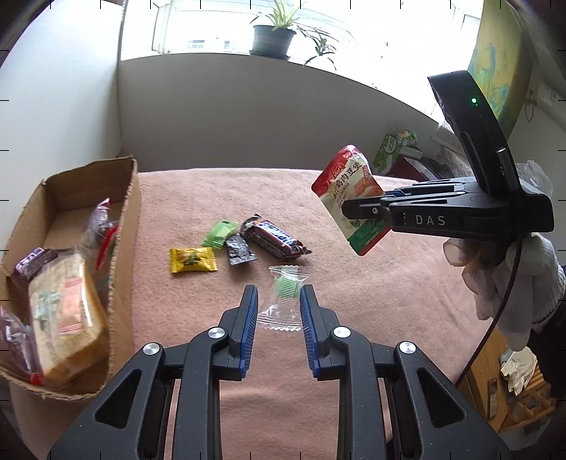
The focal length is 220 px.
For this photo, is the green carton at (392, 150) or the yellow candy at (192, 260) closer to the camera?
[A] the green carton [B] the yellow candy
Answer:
B
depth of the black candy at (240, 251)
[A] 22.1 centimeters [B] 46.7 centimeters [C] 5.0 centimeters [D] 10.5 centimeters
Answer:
A
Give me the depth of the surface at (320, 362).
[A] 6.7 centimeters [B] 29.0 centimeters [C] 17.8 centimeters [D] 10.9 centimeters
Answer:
A
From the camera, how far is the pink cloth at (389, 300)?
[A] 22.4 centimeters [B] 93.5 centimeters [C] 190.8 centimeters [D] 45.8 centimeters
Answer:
A
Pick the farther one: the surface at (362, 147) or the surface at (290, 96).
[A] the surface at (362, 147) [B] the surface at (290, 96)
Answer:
A
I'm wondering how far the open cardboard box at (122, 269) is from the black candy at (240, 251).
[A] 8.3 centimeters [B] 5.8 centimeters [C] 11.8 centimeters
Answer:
C
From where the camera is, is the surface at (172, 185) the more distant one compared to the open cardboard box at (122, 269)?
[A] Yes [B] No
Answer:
A
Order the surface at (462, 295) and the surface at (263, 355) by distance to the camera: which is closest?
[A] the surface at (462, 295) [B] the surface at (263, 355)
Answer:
B
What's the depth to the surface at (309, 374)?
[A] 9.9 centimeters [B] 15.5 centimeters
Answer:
B
